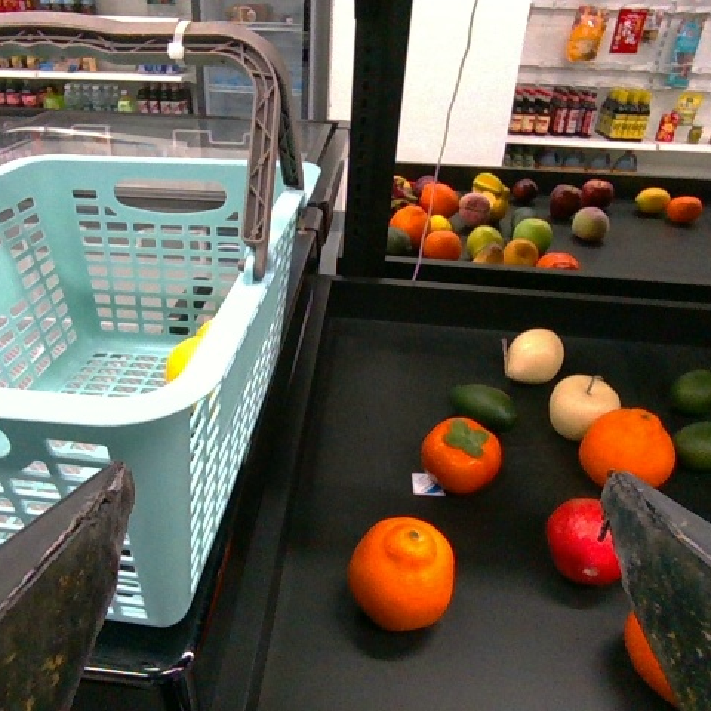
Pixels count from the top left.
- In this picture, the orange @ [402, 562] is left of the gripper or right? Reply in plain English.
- With respect to the fingers, the orange @ [402, 562] is located on the right.
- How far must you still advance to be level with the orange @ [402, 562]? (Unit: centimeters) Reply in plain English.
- The approach depth from the fingertips to the orange @ [402, 562] is about 25.9 cm.
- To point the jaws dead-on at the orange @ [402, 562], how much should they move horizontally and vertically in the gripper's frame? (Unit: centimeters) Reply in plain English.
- To center the orange @ [402, 562] on the tool axis, the gripper moves 6.3 cm right and 31.5 cm down.
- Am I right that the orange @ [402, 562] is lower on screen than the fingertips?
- Yes.
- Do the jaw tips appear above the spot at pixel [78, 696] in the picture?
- Yes.
